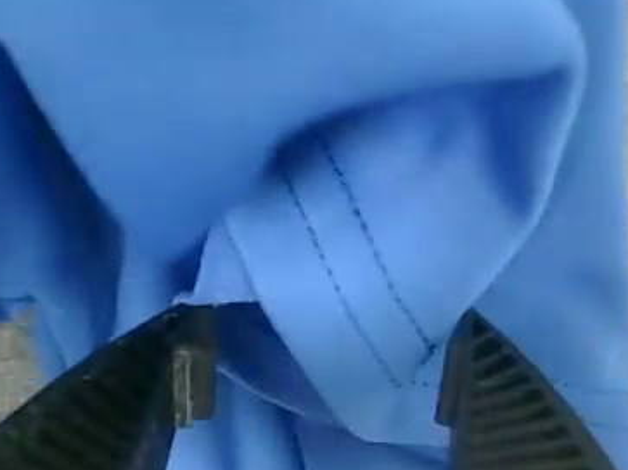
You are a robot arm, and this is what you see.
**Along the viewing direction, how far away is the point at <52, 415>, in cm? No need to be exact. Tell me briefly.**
I'd estimate 10 cm.

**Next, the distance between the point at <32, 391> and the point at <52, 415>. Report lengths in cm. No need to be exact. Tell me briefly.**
roughly 6 cm

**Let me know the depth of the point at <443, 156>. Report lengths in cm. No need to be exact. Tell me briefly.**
It's about 12 cm away.

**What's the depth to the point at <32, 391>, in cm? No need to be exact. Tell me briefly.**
It's about 15 cm away.

